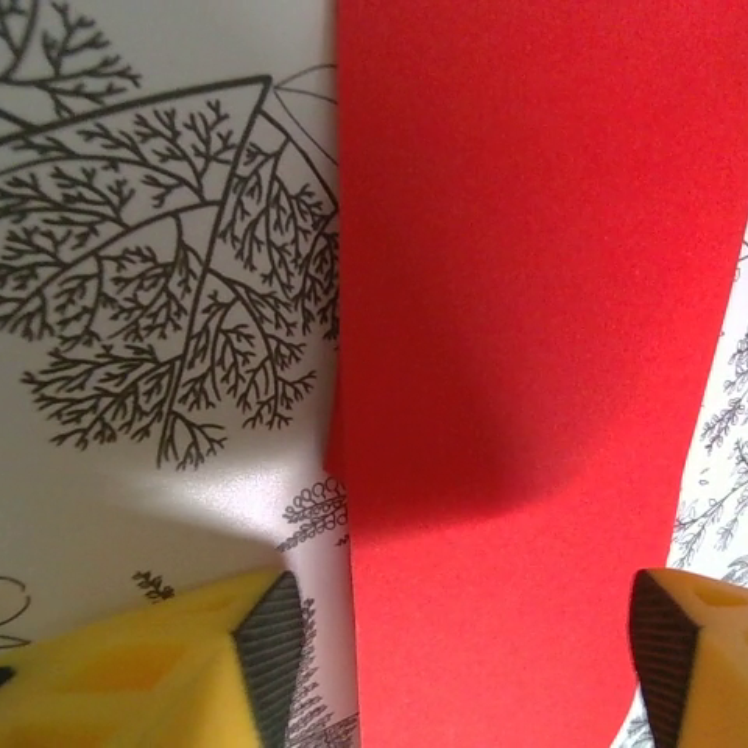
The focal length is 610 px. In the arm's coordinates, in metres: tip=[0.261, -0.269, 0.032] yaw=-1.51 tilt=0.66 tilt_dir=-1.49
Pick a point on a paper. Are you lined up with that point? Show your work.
Paper: pixel (145, 159)
Spot straight below the gripper: (410, 544)
Offset right in the image ≈ -0.029 m
Offset up in the image ≈ 0.066 m
Image right, in the arm's axes = (cos(yaw), sin(yaw)) = (cos(-1.51), sin(-1.51)) = (0.061, -0.998)
Image up, in the arm's axes = (-sin(yaw), cos(yaw)) = (0.998, 0.061)
Move = offset right × image right + offset up × image up = -0.029 × (0.061, -0.998) + 0.066 × (0.998, 0.061) = (0.064, 0.033) m
Goal = tip + move = (0.261, -0.269) + (0.064, 0.033) = (0.325, -0.236) m
Distance to move = √(0.064² + 0.033²) = 0.072 m
Lined up (within 0.02 m)? 0.072 ≥ 0.02, so no
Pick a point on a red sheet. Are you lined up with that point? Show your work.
Red sheet: pixel (550, 156)
Spot straight below the gripper: (410, 544)
Offset right in the image ≈ 0.028 m
Offset up in the image ≈ 0.062 m
Image right, in the arm's axes = (cos(yaw), sin(yaw)) = (cos(-1.51), sin(-1.51)) = (0.061, -0.998)
Image up, in the arm's axes = (-sin(yaw), cos(yaw)) = (0.998, 0.061)
Move = offset right × image right + offset up × image up = 0.028 × (0.061, -0.998) + 0.062 × (0.998, 0.061) = (0.064, -0.024) m
Goal = tip + move = (0.261, -0.269) + (0.064, -0.024) = (0.325, -0.293) m
Distance to move = √(0.064² + (-0.024)²) = 0.068 m
Lined up (within 0.02 m)? 0.068 ≥ 0.02, so no
